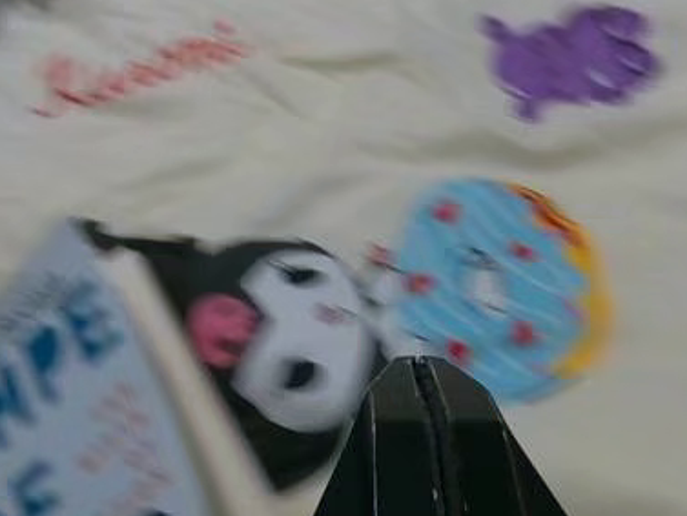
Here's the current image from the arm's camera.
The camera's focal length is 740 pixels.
How big is the depth gap between the spot at 347,55 and the spot at 671,243, in cm? Answer in a sentence.
Seen from the camera, the spot at 347,55 lies further off than the spot at 671,243 by about 9.5 cm.
So how far away from us is the spot at 184,376 in this picture, in cm? Answer in a sentence.
In this image, the depth of the spot at 184,376 is roughly 37.9 cm.
Under 16 cm from the camera, the spot at 266,363? Return a boolean.
False
